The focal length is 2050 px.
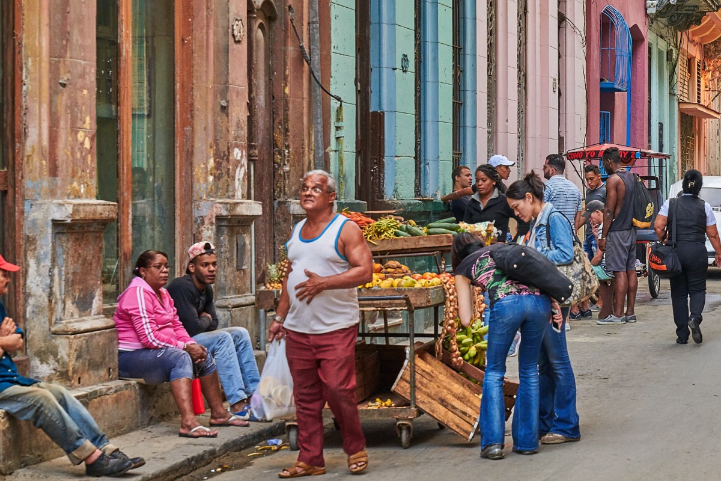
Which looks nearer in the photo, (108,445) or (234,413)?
(108,445)

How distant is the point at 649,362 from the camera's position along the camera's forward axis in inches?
792

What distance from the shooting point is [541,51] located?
37.7 m

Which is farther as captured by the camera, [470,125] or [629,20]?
[629,20]

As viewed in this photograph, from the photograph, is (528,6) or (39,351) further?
(528,6)

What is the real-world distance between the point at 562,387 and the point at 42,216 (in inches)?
142

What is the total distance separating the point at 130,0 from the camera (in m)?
16.2

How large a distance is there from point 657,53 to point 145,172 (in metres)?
42.1

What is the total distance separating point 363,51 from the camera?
2498 cm

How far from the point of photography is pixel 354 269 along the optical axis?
39.1 feet

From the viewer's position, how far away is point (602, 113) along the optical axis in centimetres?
4910

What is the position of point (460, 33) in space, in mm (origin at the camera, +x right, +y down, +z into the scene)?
(1462, -3026, 29962)

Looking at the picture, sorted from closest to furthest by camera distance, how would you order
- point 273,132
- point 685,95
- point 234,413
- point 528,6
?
1. point 234,413
2. point 273,132
3. point 528,6
4. point 685,95

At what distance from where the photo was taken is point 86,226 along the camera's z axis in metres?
13.8

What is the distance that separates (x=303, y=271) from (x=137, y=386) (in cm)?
261

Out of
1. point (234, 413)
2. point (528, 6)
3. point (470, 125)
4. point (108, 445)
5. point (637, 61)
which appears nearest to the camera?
point (108, 445)

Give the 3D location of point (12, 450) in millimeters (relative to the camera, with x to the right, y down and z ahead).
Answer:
(-2011, 1211, 11857)

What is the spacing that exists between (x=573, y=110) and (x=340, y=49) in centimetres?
1898

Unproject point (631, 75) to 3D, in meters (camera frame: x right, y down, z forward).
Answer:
(7.10, -4.32, 53.68)

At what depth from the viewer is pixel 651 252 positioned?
22.0 m

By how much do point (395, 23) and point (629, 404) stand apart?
980 centimetres

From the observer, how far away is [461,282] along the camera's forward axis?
12.8 metres

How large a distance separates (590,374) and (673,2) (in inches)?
1426
